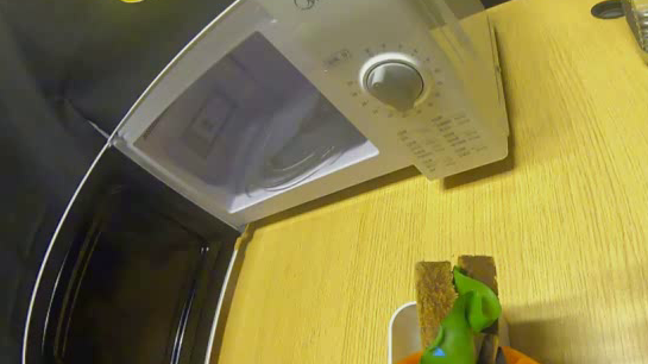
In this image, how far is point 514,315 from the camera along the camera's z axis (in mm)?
231

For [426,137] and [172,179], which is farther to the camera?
[172,179]

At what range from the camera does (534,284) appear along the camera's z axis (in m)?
0.23

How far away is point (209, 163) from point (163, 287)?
19.3 cm

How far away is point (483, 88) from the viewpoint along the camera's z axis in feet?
0.96

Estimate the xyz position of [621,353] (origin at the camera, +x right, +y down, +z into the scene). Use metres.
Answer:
(0.167, 0.121, 0.160)

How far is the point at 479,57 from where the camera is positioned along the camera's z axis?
0.32 m

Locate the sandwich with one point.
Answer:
(455, 350)

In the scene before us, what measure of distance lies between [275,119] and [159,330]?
13.37 inches

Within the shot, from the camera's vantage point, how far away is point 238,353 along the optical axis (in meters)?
0.44

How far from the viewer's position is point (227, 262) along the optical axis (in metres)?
0.53

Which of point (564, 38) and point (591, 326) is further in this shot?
point (564, 38)

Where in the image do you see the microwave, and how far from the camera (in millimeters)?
(360, 79), 266 millimeters

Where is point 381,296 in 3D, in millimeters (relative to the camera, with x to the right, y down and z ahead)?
(46, 116, 331)

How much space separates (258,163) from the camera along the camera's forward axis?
1.811ft

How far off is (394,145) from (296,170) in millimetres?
178

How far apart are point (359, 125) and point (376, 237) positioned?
0.444 feet

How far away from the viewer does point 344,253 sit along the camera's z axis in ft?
1.32

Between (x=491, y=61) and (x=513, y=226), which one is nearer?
(x=513, y=226)
